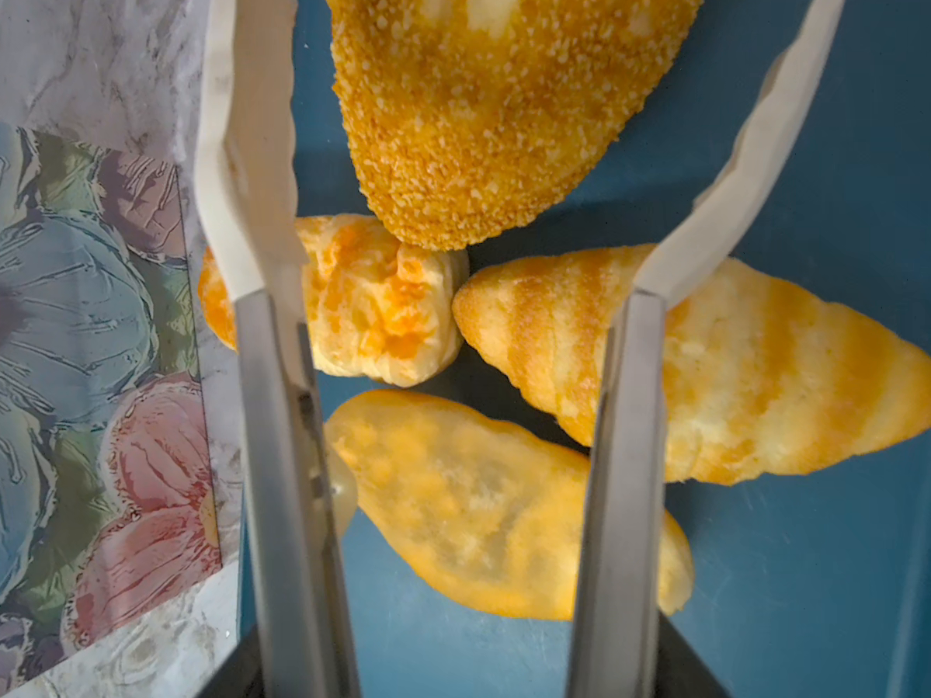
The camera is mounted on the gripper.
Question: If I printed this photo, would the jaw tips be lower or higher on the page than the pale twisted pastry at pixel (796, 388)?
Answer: lower

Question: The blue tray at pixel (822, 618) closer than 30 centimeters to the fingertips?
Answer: yep

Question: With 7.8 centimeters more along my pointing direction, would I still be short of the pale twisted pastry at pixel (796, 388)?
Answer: nope

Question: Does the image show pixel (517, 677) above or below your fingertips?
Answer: below

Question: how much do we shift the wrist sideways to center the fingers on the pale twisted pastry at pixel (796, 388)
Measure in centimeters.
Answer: right 8.9 centimeters

